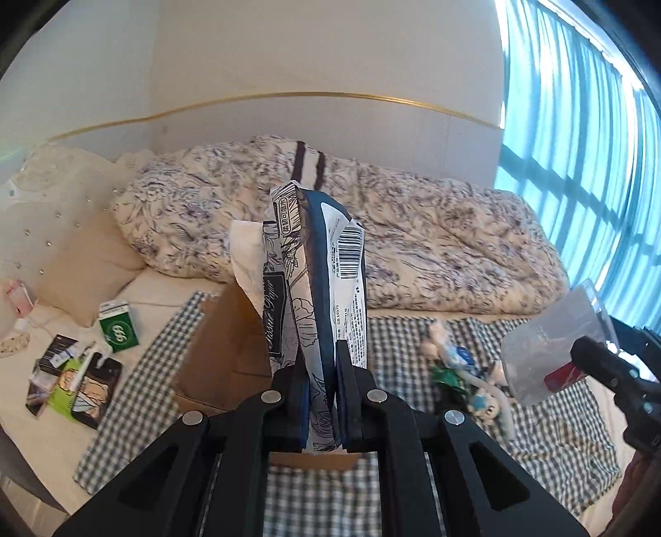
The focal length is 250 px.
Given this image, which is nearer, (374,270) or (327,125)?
(374,270)

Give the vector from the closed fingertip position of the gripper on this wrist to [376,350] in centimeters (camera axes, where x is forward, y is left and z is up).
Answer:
(34.9, -11.0, -9.6)

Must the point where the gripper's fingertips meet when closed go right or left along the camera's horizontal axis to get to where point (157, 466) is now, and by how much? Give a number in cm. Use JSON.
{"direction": "left", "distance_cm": 4.5}

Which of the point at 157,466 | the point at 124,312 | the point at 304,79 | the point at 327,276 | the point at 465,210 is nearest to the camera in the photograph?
the point at 157,466

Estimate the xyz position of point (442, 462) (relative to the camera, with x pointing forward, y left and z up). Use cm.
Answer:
(5.4, -3.5, -5.2)

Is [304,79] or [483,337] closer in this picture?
[483,337]

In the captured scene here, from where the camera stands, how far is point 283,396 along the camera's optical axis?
8.1cm

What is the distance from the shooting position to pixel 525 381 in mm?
117

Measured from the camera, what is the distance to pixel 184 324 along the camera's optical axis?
502mm

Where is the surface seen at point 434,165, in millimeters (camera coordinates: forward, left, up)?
(1072, -564, 585)

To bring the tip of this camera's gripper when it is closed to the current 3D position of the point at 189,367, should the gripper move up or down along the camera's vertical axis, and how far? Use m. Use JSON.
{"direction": "down", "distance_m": 0.066}

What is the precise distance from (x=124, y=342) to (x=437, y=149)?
1.401 meters

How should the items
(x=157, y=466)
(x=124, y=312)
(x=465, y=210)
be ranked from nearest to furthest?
(x=157, y=466) → (x=124, y=312) → (x=465, y=210)

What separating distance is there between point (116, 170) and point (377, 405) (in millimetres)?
1436

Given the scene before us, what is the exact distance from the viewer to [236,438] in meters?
0.060

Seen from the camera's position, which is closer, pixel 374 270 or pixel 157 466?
pixel 157 466

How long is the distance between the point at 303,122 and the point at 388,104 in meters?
0.416

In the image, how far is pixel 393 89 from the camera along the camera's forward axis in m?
0.906

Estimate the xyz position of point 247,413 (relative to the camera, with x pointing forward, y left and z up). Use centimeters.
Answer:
(7.1, 2.3, -4.2)

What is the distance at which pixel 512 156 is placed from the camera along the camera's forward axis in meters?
0.996

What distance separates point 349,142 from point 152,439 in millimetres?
1276

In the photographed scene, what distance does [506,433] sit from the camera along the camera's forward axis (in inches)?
11.28

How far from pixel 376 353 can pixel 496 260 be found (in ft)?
1.565

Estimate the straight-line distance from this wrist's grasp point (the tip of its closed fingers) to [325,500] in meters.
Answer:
0.272

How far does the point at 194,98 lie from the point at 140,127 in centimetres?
38.1

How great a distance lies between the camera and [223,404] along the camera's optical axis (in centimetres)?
35.6

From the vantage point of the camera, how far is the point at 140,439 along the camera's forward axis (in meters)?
0.270
